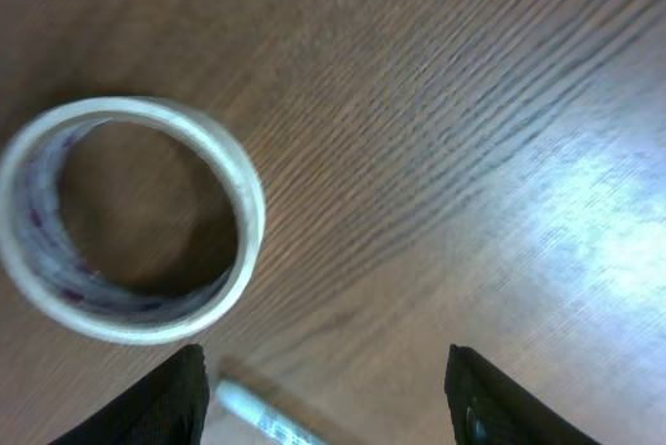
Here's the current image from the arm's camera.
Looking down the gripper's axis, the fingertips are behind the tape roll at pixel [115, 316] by 5.6 cm.
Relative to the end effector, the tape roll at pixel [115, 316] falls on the left.
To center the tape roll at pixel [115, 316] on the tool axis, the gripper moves 8.3 cm to the left and 3.1 cm down.
